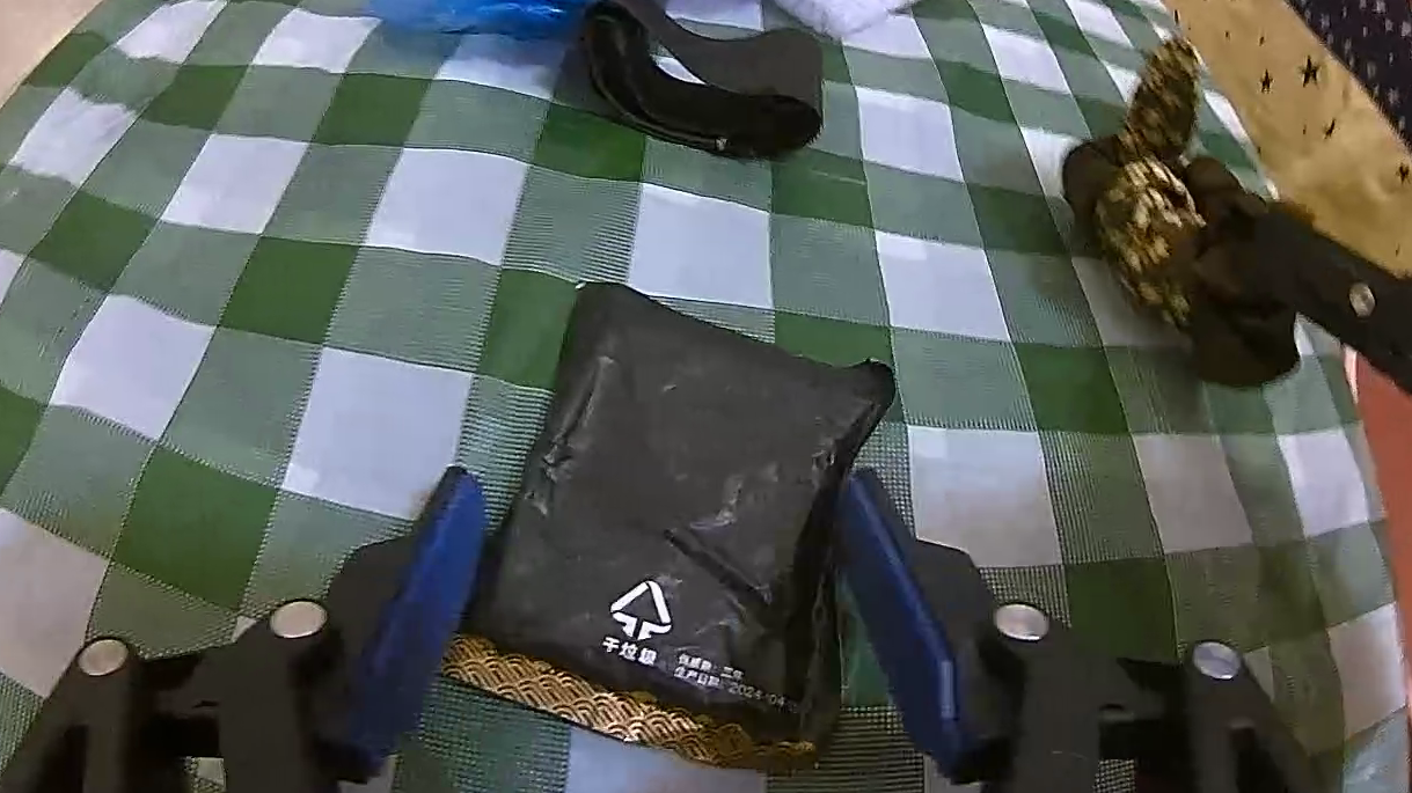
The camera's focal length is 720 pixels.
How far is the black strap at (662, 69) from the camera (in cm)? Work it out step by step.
Actual span ≈ 6.5 cm
Endpoints: (575, 48), (822, 108)
Apparent span = √((822 − 575)² + (108 − 48)²) = 254 px
Distance from the camera = focal length × actual span ÷ apparent span = 720 × 6.5 ÷ 254 = 18.4 cm
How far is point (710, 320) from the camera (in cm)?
15.2
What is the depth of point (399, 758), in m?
0.09
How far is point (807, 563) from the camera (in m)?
0.12
